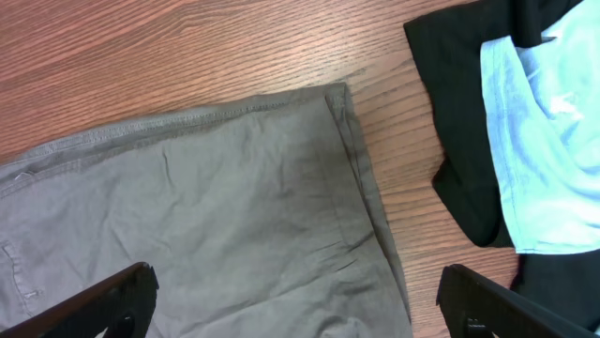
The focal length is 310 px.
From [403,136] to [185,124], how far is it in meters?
0.213

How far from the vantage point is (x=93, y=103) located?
316 mm

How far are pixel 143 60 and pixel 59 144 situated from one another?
138mm

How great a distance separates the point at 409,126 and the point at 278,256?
18.4cm

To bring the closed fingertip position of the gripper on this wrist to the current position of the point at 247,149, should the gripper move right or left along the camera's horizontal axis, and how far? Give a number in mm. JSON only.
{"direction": "left", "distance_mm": 49}

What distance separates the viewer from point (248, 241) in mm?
324

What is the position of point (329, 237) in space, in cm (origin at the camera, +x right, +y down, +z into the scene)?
(3.3, 7.0, 30.9)

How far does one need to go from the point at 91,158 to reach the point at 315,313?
0.294 m

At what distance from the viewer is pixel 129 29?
294mm

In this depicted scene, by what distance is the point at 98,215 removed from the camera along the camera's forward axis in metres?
0.336

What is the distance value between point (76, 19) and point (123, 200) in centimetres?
18.8

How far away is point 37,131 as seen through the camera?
1.088ft

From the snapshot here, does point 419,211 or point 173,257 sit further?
point 173,257

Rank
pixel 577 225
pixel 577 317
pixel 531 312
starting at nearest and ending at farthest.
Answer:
pixel 531 312 < pixel 577 225 < pixel 577 317

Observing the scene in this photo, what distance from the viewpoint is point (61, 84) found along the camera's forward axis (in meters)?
0.316

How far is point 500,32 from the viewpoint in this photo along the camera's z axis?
248 millimetres

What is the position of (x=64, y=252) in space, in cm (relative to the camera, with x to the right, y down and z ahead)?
(-27.1, 9.8, 35.0)

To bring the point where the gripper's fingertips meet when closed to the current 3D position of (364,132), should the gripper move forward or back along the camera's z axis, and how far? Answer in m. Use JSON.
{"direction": "forward", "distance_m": 0.194}

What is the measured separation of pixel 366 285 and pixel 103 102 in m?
0.337

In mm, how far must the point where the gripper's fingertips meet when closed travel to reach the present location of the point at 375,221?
225

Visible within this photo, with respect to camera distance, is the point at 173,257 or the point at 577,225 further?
the point at 173,257

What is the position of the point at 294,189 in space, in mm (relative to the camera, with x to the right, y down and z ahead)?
(-2, 22, 309)

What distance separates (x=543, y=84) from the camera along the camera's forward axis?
23.7cm

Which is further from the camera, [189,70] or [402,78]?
[189,70]

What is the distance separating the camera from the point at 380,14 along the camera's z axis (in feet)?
0.868

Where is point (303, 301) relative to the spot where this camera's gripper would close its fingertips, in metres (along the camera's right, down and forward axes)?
(0.007, 0.107, 0.227)

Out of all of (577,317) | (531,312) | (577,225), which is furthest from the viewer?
(577,317)
